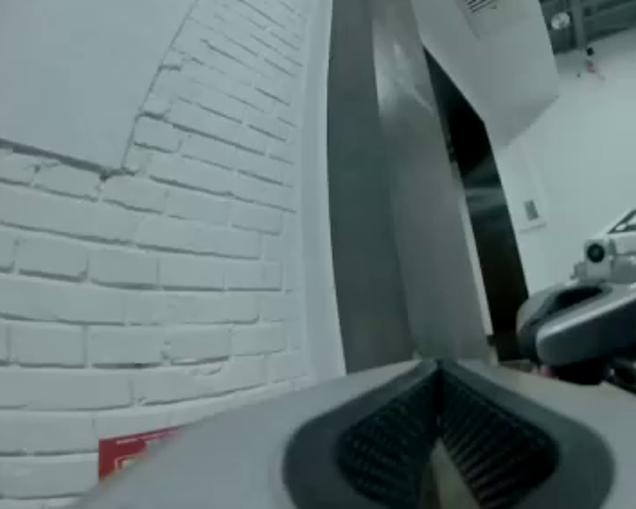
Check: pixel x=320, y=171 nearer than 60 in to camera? yep
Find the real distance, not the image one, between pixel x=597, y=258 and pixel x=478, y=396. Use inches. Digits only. 7.1
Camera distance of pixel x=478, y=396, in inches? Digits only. 3.0
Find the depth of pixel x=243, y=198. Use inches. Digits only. 25.3
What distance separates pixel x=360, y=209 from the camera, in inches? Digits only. 24.6
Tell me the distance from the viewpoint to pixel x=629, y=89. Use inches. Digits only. 63.1
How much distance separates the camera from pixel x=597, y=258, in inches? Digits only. 5.4
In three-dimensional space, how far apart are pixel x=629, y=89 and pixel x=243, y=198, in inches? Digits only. 187.4
